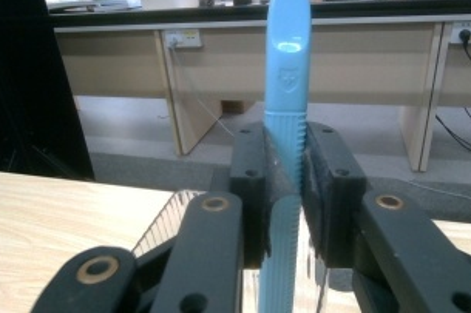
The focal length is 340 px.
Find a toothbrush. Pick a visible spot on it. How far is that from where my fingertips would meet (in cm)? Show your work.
Where the fingertips would meet: pixel (279, 147), depth ~ 11.2 cm
Toothbrush: pixel (288, 16), depth ~ 8.7 cm
Ahead = object depth - fingertip depth = 8.7 - 11.2 = -2.5 cm
Right of the fingertips ~ 0.0 cm
Down from the fingertips ~ -3.6 cm
Straight-line distance = sqrt(ahead**2 + right**2 + down**2) = sqrt((-2.5)**2 + 0.0**2 + (-3.6)**2) = 4.4 cm
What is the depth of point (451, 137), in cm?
185.1
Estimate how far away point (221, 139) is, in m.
2.00
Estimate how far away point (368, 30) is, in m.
1.35
